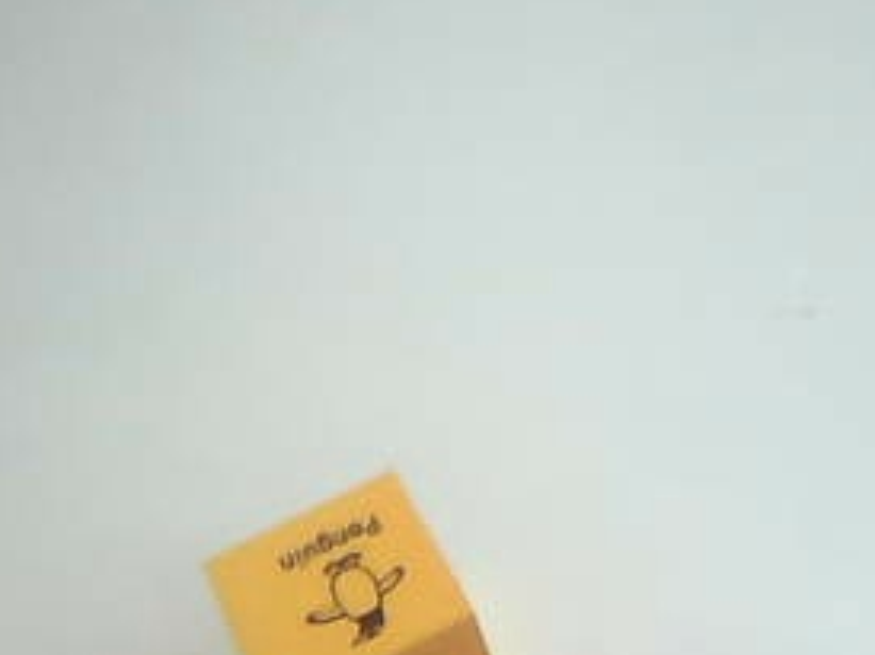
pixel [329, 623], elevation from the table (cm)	5.0
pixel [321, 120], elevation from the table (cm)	0.0
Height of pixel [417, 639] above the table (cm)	5.0
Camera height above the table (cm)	30.0
